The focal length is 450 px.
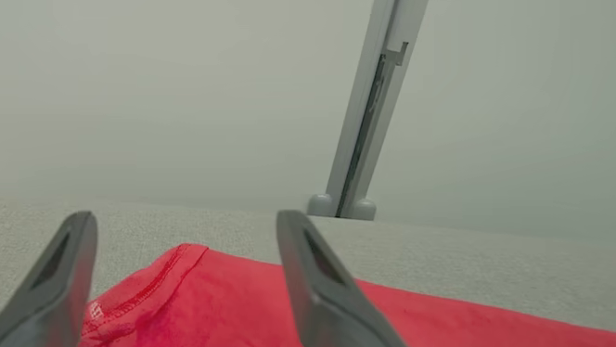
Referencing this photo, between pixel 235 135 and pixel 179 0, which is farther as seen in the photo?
pixel 235 135

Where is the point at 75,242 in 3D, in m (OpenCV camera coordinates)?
(-0.047, 0.014, 0.084)

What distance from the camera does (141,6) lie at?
637mm

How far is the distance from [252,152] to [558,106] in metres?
0.489

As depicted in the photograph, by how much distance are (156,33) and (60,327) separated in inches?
25.95

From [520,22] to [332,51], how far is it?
0.274 m

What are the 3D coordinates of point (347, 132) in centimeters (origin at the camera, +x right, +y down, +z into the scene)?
(6.2, -6.8, 79.0)

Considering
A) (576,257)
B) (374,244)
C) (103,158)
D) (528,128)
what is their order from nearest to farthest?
(374,244) → (576,257) → (103,158) → (528,128)

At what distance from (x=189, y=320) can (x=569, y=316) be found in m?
0.297

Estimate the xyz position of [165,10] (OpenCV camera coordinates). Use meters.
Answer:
(-0.206, -0.242, 0.648)

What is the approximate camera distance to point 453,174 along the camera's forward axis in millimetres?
848

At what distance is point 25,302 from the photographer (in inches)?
2.69

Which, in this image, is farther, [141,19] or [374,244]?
[141,19]

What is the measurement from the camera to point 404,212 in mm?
865

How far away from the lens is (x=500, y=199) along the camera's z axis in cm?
88.3

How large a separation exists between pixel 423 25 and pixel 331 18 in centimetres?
13.6

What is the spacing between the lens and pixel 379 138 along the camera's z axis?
80.0cm

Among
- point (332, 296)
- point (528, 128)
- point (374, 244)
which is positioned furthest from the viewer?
point (528, 128)

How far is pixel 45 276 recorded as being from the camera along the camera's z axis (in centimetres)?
7.6

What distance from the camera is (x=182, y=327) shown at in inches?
10.21

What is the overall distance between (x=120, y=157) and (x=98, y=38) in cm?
19.6

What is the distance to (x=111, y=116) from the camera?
0.693m
